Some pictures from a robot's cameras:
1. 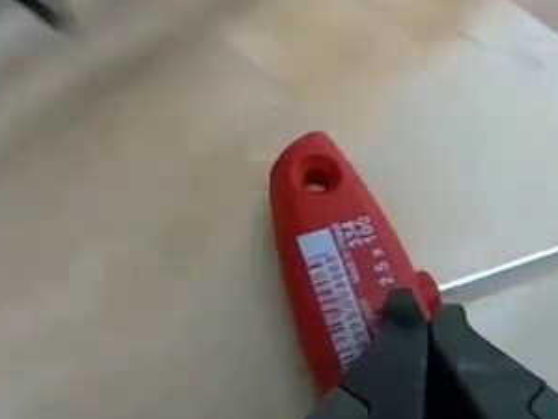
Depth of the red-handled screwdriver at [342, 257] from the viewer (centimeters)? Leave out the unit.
9.6
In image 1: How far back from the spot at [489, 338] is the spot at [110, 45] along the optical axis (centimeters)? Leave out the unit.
2.3
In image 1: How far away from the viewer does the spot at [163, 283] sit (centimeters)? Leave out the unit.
9.7
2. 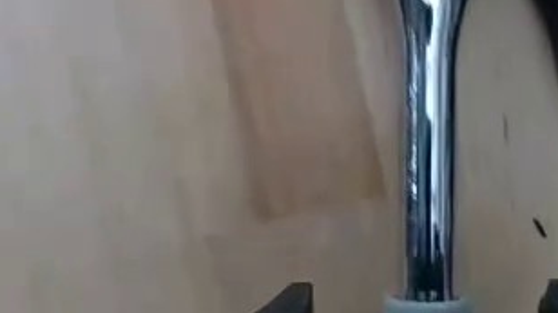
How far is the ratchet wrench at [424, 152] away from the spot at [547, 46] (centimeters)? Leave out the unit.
4.1
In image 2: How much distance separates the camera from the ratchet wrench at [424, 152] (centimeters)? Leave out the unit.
11.7
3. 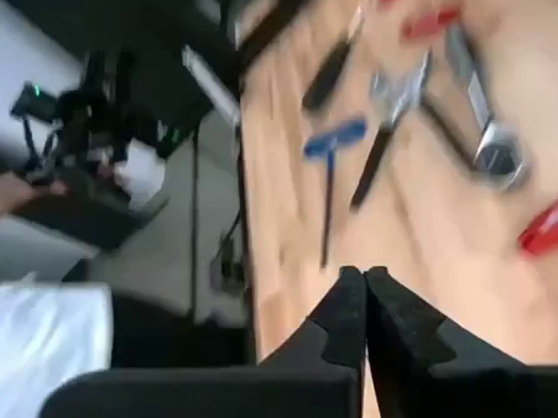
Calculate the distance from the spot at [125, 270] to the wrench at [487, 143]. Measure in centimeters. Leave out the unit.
316.8
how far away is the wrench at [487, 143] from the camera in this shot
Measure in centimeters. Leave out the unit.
32.1
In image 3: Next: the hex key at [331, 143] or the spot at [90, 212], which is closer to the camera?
hex key at [331, 143]
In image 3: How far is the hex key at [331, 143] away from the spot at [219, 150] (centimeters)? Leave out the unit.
216.3
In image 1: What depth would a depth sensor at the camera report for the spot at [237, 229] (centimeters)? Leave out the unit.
10.1
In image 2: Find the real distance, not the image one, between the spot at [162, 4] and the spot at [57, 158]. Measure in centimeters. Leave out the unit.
4.3
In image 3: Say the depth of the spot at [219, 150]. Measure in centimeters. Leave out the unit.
260.7
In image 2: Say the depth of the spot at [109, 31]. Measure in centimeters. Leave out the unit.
14.4
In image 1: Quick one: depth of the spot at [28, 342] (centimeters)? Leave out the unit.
9.5
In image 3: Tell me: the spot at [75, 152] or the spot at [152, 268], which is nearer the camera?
spot at [75, 152]
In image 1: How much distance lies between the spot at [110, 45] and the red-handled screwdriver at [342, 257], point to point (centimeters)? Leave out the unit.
5.6
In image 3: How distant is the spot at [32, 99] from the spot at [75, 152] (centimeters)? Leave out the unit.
11.2
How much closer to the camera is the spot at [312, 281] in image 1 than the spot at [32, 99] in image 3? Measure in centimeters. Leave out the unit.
65.7
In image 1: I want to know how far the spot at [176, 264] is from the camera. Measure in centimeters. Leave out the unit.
9.8
